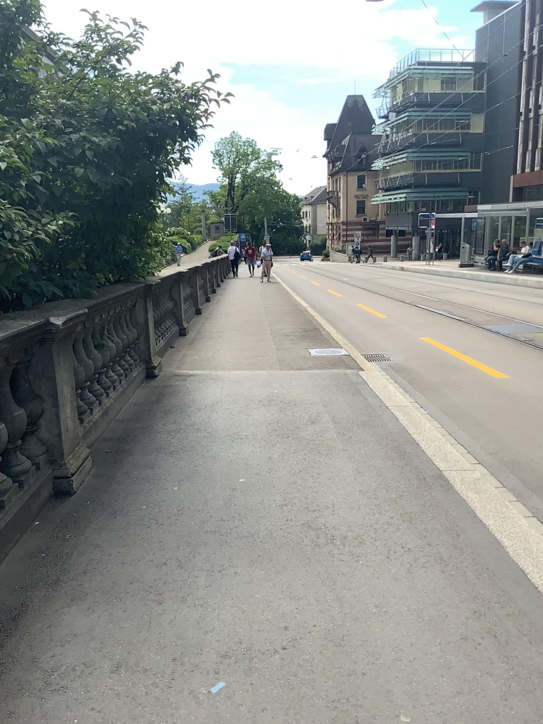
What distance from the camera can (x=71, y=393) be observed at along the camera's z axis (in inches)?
142

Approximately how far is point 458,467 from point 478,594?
5.18 ft

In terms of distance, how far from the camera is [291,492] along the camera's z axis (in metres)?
3.58

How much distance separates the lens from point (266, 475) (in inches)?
151

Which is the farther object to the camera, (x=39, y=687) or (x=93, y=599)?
(x=93, y=599)

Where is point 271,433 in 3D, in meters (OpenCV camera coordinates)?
(0.01, 0.60, 4.61)

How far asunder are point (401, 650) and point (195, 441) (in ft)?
8.18

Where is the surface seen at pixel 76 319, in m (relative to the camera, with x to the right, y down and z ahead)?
(-1.16, -0.21, 3.60)

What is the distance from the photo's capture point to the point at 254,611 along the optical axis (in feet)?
7.97

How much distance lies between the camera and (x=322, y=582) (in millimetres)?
2646

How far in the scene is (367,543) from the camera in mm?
3002

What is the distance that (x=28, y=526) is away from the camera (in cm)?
303

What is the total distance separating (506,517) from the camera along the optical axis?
3.30 m

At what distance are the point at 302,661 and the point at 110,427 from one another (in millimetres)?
2997

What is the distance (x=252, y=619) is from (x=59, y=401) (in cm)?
173

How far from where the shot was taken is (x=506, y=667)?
2121 mm

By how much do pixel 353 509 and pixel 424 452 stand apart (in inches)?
45.2

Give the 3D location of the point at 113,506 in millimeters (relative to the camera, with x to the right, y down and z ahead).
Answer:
(-874, 846, 3359)

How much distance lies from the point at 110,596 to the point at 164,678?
0.57m
